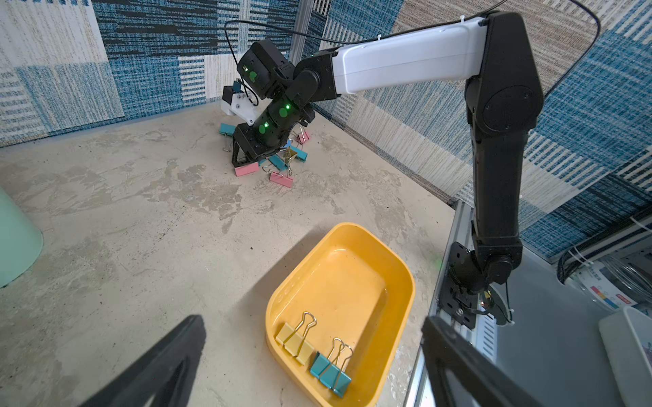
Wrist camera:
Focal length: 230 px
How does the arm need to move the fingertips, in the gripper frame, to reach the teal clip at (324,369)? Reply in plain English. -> To get to the teal clip at (324,369): 1.2 cm right, 23.5 cm down and 10.8 cm forward.
